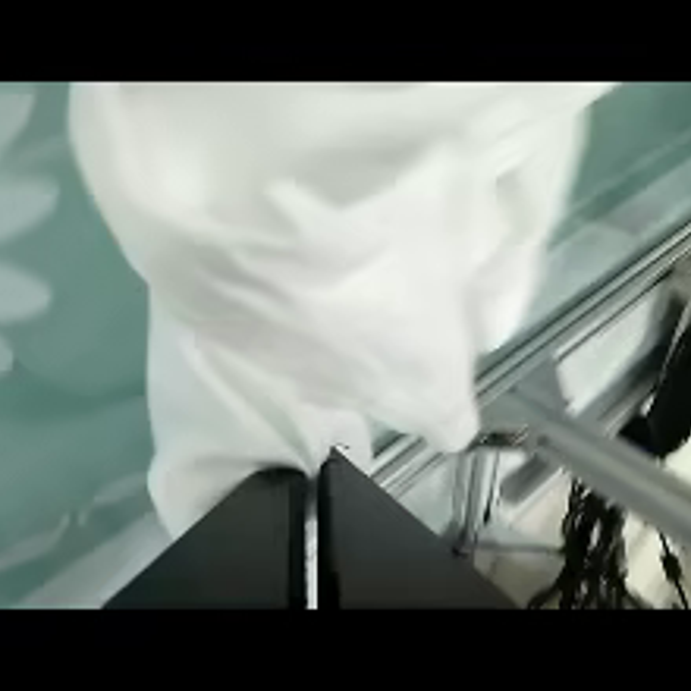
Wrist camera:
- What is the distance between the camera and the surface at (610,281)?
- 443 millimetres, roughly.
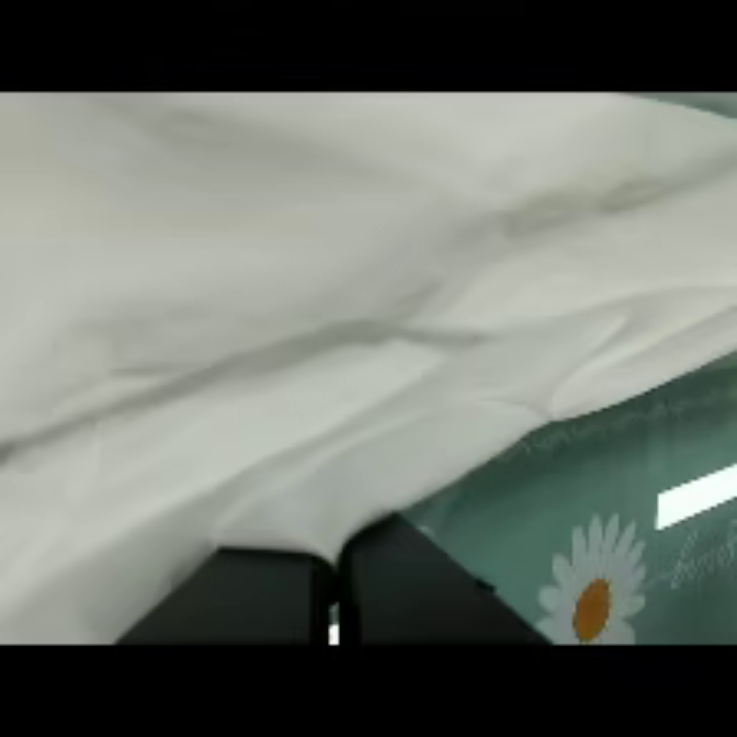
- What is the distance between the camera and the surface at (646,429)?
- 483 millimetres, roughly.
